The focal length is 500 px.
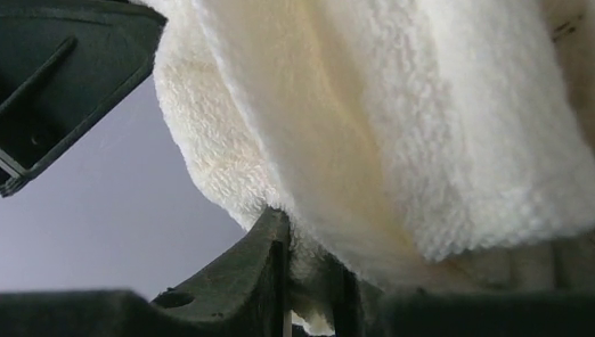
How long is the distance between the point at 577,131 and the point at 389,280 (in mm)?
38

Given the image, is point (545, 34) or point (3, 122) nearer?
point (545, 34)

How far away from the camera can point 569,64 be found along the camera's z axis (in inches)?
2.85

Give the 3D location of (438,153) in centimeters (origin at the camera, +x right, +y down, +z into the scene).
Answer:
(2.5, -0.3, 8.7)

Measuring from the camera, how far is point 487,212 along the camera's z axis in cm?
8.1

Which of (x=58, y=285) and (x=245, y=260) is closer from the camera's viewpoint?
(x=245, y=260)

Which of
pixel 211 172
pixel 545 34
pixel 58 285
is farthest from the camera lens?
pixel 58 285

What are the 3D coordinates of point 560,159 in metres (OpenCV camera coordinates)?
(0.040, -0.001, 0.072)

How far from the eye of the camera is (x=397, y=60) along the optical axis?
0.293 feet

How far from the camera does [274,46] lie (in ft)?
0.351

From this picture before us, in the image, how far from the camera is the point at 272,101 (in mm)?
106

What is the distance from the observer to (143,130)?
29.29 inches

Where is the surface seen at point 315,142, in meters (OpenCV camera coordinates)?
(0.004, -0.006, 0.104)

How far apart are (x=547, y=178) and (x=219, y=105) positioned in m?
0.090

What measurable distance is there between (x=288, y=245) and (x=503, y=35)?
0.065m

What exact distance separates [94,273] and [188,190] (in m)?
0.180

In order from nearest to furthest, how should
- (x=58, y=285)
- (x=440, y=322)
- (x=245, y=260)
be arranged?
(x=440, y=322) → (x=245, y=260) → (x=58, y=285)

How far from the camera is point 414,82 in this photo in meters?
0.088

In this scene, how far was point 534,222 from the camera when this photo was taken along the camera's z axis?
0.245 ft

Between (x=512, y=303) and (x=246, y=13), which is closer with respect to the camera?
(x=512, y=303)

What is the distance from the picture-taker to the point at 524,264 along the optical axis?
3.33 inches

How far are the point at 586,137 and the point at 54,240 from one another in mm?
783
